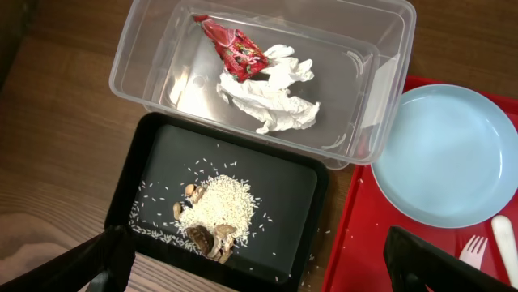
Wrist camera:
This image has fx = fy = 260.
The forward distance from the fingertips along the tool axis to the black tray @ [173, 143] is 11in.
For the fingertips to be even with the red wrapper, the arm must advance 12in.
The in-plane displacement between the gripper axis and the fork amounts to 11in to the right and 8in down.
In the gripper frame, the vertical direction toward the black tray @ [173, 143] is down.
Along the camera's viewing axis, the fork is 13in out.
